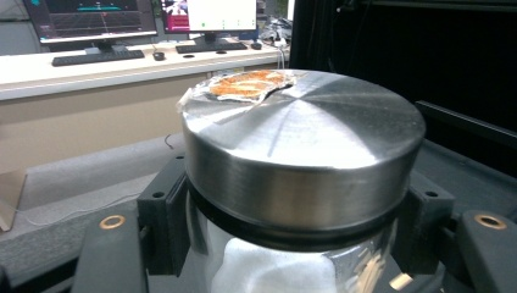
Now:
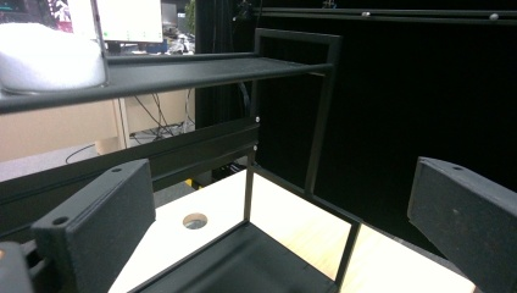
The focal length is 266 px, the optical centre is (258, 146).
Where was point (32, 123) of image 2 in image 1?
[143, 114]
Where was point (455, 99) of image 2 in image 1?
out of view
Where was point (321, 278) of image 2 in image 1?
out of view
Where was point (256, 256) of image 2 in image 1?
out of view
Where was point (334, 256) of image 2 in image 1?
out of view
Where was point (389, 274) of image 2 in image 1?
out of view
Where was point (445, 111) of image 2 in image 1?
out of view
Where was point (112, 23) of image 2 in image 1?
[210, 13]
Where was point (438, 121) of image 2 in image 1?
out of view
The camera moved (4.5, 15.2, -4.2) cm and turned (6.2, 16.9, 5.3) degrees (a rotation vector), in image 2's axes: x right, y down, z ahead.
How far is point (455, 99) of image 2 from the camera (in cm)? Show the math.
Match in image 1: out of view, so can't triangulate
Estimated depth: about 56.1 cm
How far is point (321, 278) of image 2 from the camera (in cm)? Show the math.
Match in image 1: out of view, so can't triangulate
Estimated depth: about 38.1 cm
